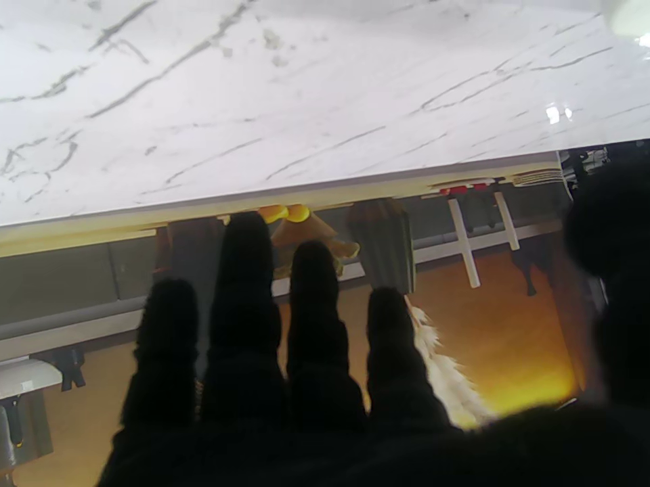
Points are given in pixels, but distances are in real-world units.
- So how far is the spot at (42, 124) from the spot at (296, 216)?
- 46.3cm
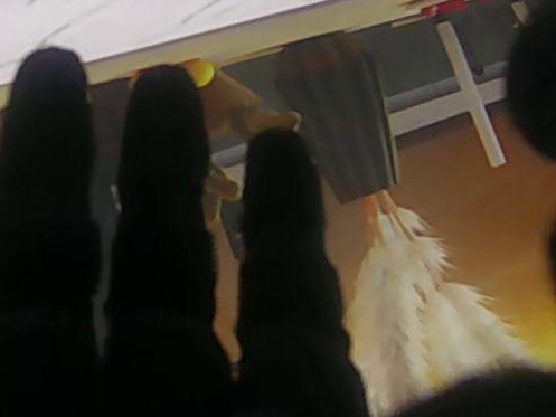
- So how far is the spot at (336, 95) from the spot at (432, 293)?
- 24.4cm
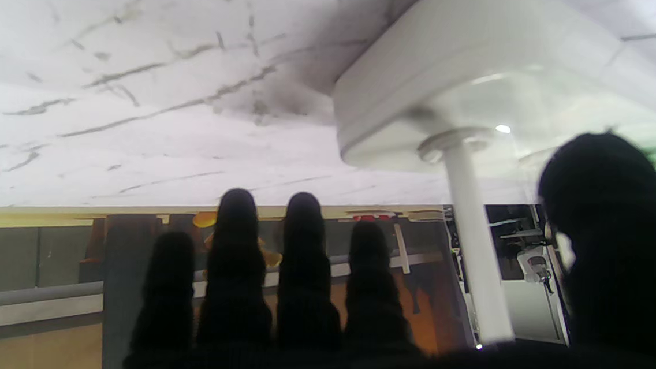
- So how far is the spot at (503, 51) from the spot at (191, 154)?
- 17.5cm
